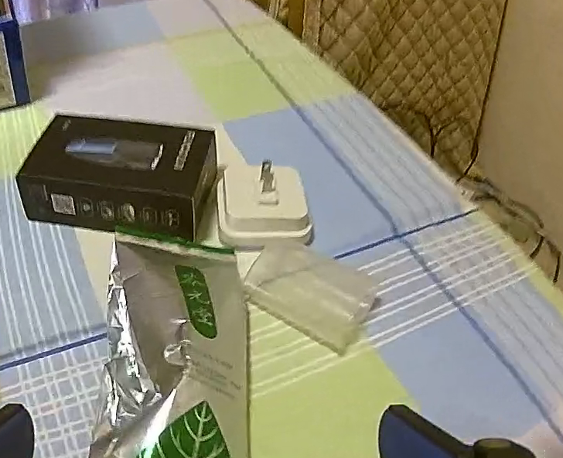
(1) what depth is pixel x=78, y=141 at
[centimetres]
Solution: 38.7 centimetres
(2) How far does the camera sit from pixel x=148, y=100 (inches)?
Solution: 20.1 inches
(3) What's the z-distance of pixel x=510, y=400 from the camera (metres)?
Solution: 0.332 metres
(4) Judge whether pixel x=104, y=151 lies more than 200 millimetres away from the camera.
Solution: Yes
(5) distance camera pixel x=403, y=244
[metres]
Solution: 0.419 metres
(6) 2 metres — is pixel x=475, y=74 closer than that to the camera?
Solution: Yes
